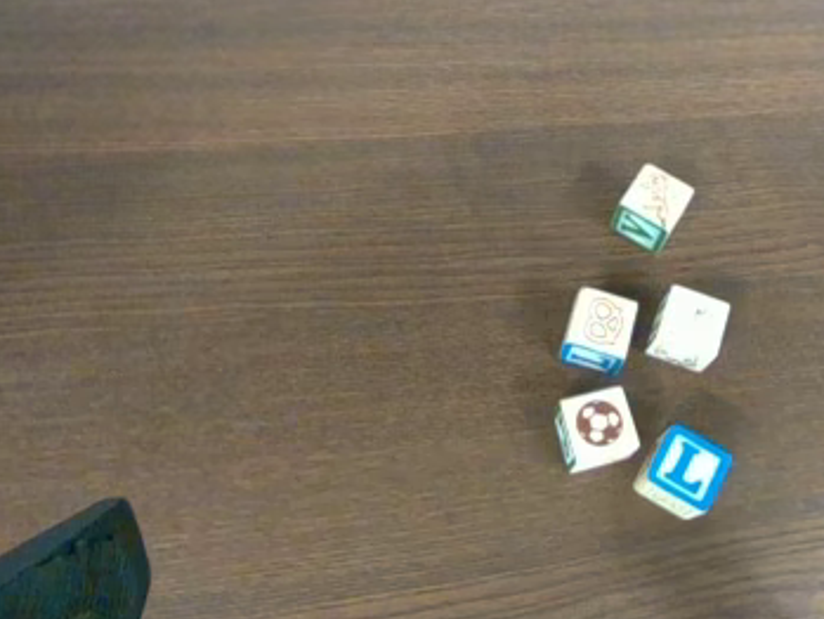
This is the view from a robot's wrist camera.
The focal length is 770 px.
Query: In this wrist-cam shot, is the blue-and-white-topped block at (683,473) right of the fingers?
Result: Yes.
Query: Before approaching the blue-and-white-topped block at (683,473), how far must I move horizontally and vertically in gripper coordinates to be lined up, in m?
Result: Shift 0.070 m to the right and 0.162 m down.
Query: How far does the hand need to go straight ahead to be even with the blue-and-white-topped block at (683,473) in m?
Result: 0.197 m from the fingertips.
